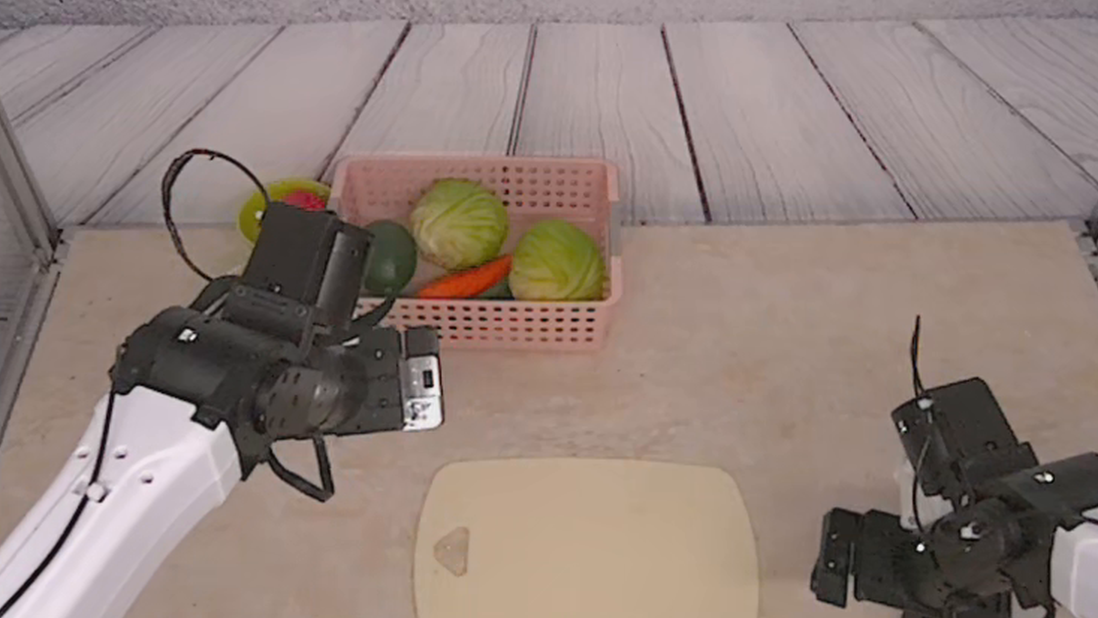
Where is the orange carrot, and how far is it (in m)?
(470, 280), 1.153 m
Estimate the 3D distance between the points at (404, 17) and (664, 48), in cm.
25.4
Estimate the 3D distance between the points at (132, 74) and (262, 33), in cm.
14.3
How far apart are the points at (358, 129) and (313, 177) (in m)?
0.081
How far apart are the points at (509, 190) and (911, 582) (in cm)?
61.9
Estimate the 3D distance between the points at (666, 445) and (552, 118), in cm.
35.5
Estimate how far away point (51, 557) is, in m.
0.469
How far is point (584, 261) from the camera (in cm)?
111.1
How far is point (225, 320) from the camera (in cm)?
61.1
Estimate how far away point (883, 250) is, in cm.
122.5
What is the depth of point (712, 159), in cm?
120.2
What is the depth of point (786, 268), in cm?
122.0
